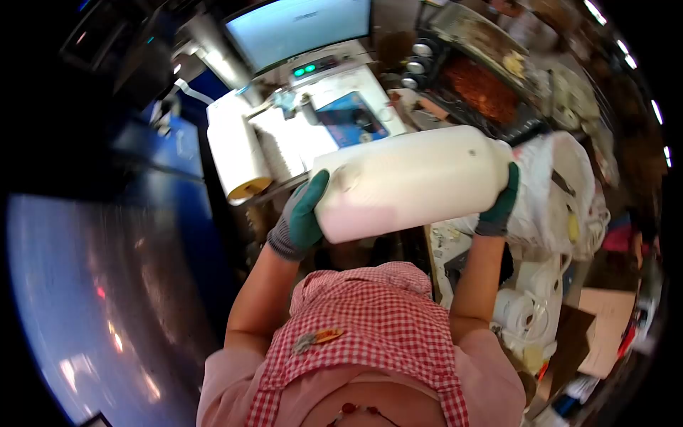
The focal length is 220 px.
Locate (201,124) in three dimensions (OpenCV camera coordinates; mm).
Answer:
(-660, -458, 800)

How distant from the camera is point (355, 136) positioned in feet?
2.698

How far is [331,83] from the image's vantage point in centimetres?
84.0

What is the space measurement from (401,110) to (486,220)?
78.7cm

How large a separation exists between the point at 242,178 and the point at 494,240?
677mm

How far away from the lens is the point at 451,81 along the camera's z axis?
1.956ft

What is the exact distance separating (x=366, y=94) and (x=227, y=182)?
66.6 centimetres

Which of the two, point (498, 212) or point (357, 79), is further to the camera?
point (357, 79)

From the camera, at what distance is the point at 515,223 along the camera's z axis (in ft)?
1.626

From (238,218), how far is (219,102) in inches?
37.31

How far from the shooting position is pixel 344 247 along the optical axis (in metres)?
1.460

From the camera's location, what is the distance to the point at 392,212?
1.039 feet

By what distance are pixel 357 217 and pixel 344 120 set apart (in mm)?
659

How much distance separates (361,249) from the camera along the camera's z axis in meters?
1.448

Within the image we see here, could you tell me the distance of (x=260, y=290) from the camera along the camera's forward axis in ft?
1.090

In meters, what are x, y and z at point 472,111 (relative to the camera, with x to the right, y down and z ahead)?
(0.462, -0.389, 0.600)

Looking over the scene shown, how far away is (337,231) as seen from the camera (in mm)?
342

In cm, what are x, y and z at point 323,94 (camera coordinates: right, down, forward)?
(-8.2, -56.3, 84.5)

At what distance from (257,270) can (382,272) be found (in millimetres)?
314
